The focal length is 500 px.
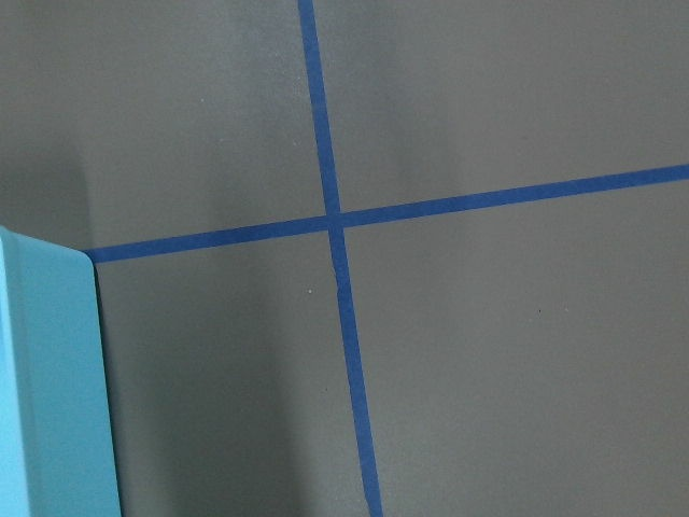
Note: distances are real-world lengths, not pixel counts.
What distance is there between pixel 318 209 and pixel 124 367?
16.5 cm

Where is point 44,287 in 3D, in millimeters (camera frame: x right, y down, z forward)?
(-158, 16, 262)

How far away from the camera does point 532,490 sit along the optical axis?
12.80 inches

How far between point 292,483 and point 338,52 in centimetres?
28.8

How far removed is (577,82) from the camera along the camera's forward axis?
13.13 inches

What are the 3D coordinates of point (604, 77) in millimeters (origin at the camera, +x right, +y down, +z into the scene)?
(175, -121, 334)

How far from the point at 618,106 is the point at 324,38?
20.3 cm

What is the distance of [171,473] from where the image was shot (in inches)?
12.83

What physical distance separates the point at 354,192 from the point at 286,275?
7.1 centimetres

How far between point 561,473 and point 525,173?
7.83 inches

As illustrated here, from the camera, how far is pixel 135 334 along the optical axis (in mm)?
328

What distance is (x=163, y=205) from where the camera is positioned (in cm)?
33.2

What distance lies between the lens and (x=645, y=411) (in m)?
0.326

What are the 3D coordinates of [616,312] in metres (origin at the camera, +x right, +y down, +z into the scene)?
(0.180, 0.037, 0.328)

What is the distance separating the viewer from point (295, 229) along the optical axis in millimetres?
331

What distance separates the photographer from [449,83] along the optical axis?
1.095 feet

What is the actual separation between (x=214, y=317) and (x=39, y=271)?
0.351 feet

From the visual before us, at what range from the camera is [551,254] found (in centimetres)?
33.0
